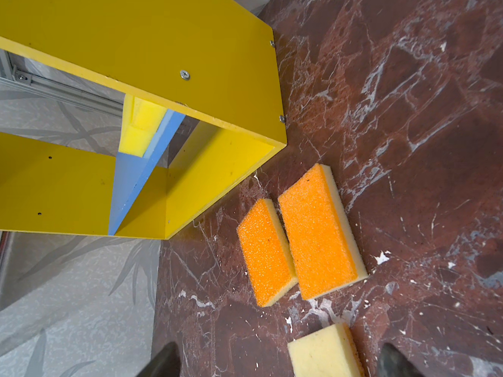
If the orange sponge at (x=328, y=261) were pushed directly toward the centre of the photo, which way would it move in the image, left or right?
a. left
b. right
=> a.
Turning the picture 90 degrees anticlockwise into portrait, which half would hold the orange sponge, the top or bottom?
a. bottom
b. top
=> b.
